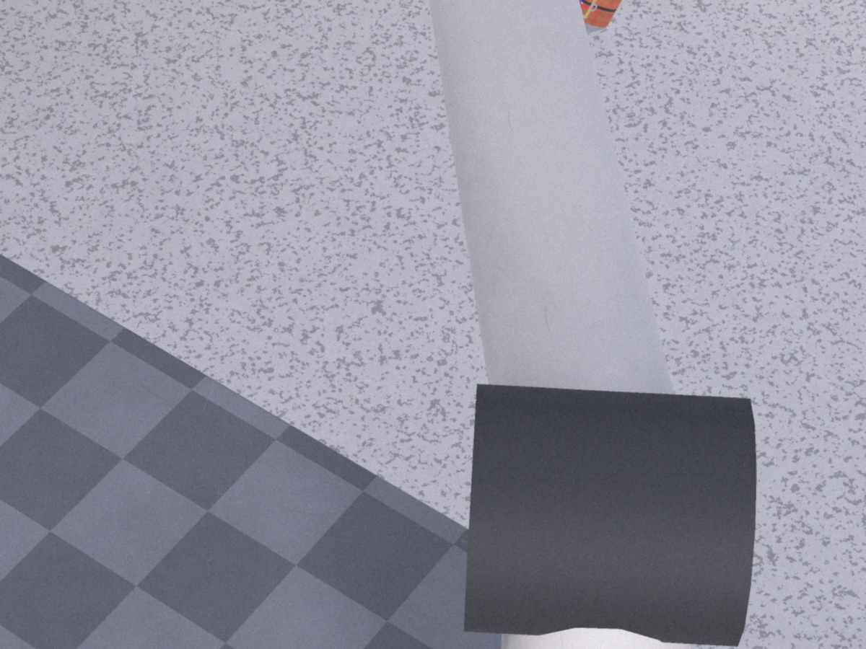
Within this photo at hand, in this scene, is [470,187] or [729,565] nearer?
[729,565]

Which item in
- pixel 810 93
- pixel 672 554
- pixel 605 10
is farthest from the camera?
pixel 810 93

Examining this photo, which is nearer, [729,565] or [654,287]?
[729,565]

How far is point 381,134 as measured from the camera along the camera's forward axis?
1.872 m

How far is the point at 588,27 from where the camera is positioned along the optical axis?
96.4cm

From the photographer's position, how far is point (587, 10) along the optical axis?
0.957 m

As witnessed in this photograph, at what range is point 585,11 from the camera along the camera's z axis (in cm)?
95.7

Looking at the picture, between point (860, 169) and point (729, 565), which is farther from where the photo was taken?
point (860, 169)

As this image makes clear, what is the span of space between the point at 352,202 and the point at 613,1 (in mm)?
870

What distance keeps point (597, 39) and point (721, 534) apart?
1.456m

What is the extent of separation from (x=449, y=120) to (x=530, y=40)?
0.105 ft

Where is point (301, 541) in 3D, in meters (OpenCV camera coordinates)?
(-0.048, 0.079, 0.864)

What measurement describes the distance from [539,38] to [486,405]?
160mm

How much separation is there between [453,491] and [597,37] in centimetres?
47.8

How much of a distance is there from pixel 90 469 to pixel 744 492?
412mm

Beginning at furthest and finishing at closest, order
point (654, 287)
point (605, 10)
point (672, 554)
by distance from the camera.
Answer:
point (654, 287), point (605, 10), point (672, 554)

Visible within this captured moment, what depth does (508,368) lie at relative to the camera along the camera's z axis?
1.870ft

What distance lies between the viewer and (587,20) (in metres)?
0.960

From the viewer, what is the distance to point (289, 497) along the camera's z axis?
0.876 m

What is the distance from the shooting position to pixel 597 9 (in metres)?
0.960

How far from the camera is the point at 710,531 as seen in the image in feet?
1.705

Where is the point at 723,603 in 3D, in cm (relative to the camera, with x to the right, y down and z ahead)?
(6.5, 6.2, 52.6)

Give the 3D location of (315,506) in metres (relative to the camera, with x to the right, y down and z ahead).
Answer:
(-0.044, 0.067, 0.874)
